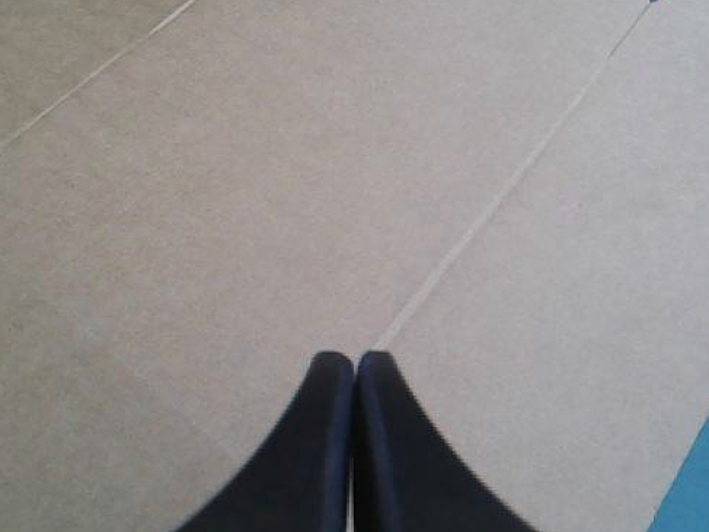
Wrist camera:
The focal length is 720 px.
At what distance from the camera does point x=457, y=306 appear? 26.8 centimeters
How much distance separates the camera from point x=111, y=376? 26.2 centimeters
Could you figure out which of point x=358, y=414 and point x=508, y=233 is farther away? point x=508, y=233
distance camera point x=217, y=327 26.9 centimeters
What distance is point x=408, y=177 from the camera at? 29.7 centimeters
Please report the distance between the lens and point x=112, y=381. 26.1 centimeters
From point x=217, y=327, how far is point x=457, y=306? 8.9 centimeters
